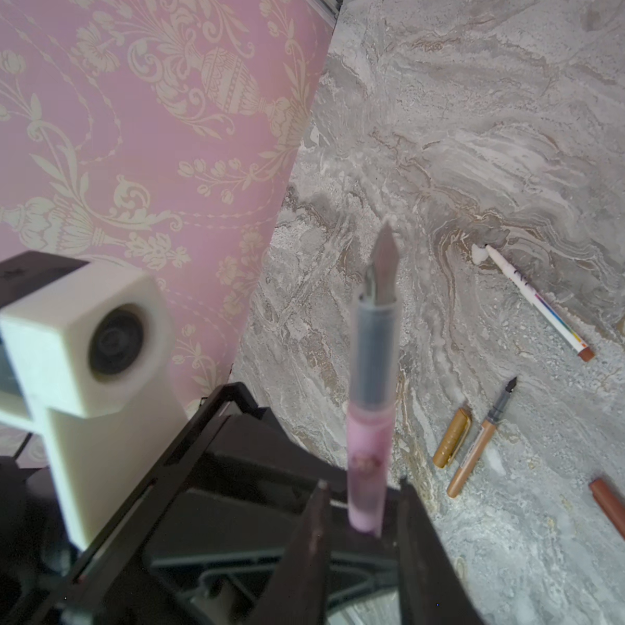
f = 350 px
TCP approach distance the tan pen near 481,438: 17 centimetres
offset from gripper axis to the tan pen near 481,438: Right: 11 centimetres, down: 15 centimetres
